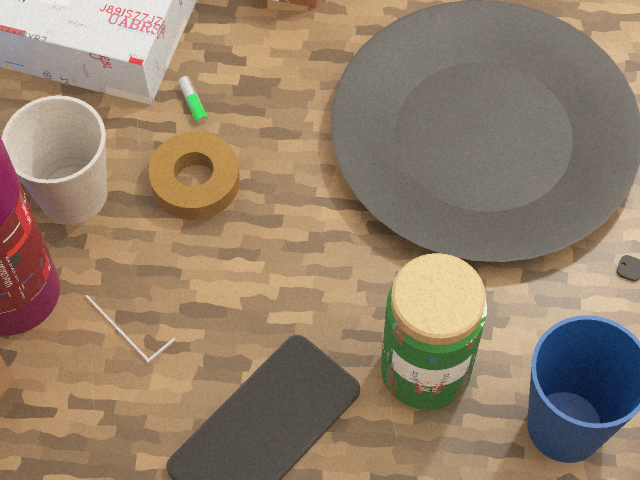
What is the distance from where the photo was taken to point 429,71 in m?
1.08

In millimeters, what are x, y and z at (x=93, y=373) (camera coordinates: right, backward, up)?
(-170, -958, -100)

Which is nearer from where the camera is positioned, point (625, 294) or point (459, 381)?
point (459, 381)

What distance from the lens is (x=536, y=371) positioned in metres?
0.87

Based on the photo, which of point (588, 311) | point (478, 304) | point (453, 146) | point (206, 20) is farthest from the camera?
point (206, 20)

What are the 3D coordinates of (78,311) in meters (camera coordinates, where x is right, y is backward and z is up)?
(-0.186, -0.982, -0.055)

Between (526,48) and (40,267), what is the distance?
17.63 inches

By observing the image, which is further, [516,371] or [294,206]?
[294,206]

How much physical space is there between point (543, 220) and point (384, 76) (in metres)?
0.18

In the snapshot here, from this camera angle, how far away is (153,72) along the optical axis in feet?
3.45

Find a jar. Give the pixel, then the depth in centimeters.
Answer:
(432, 330), 82.9 centimeters

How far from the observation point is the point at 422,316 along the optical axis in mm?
833

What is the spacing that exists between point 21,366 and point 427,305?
32.4 cm

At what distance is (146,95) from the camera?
1.06m

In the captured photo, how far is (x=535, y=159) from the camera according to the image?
3.410 ft

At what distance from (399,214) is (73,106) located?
0.27 meters

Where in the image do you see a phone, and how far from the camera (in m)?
[269,418], 0.931 m

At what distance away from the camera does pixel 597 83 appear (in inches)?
41.79

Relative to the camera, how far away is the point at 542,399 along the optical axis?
0.83 metres
